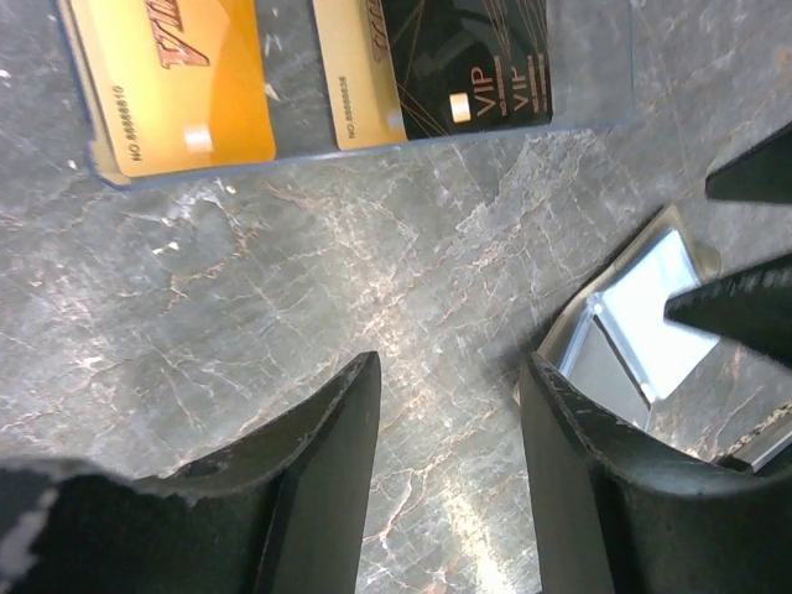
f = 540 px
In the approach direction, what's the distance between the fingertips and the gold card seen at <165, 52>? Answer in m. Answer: approximately 0.105 metres
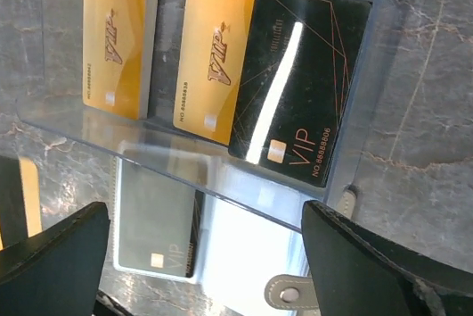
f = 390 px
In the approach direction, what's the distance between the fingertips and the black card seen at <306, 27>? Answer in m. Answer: approximately 0.085 metres
